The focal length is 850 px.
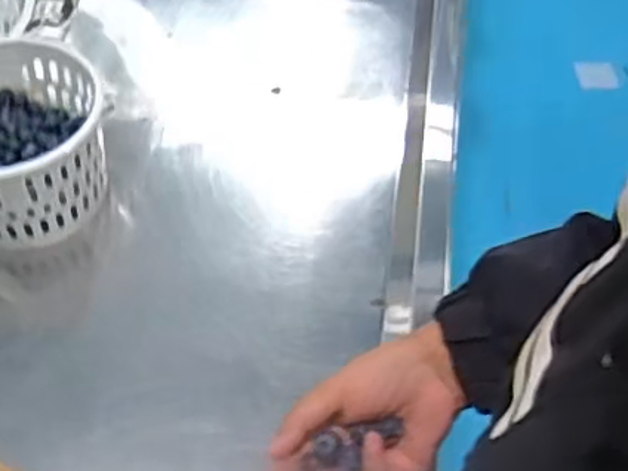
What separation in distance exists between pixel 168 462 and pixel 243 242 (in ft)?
0.936

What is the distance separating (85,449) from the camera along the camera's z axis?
678mm

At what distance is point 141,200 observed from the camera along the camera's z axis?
0.930 metres

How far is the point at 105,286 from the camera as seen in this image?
2.697 feet

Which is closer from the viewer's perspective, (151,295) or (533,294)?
(533,294)

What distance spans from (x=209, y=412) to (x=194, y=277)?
0.535 feet

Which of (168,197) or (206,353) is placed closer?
(206,353)

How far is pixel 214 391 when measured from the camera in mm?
728

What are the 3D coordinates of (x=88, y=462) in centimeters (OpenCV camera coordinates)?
(-18.0, 18.1, 66.7)

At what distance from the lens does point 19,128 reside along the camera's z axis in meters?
0.815

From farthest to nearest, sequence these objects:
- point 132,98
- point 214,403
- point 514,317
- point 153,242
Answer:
point 132,98
point 153,242
point 214,403
point 514,317

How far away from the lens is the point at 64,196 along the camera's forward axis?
769 millimetres

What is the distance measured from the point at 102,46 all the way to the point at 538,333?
792 mm

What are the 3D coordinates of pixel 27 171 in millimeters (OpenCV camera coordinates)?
(-241, -53, 712)

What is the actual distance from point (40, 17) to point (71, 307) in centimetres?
43.6

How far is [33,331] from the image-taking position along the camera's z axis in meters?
0.764

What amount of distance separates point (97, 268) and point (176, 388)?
17.8 cm

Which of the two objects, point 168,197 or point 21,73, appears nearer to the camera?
point 21,73

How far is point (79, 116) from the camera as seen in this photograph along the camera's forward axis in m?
0.835

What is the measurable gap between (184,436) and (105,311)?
0.543 ft

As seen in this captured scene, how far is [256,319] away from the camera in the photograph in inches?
31.01

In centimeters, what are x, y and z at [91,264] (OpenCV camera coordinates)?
(-22.4, 3.0, 84.8)

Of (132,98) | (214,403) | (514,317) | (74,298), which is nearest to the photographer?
(514,317)
